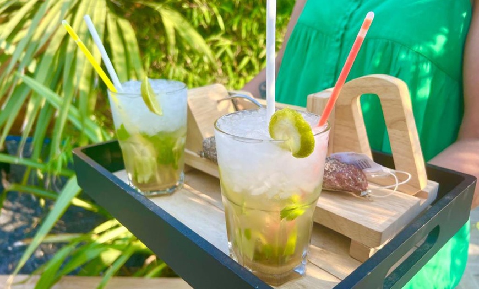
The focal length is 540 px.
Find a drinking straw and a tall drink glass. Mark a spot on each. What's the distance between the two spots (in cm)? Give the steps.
Drinking straw: pixel (346, 67), depth: about 42.4 cm
Tall drink glass: pixel (267, 194), depth: about 42.8 cm
Difference across the image: about 11.7 cm
Depth difference = 42.8 - 42.4 = 0.4 cm
Straight-line distance = sqrt(difference across the image^2 + depth difference^2) = sqrt(11.7^2 + 0.4^2) = 11.7 cm
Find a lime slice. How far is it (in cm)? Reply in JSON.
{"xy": [292, 132], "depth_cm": 39.3}
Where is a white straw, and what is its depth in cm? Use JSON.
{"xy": [103, 53], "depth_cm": 56.0}
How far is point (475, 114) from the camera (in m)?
0.64
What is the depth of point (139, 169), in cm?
58.7
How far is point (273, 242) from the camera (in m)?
0.45
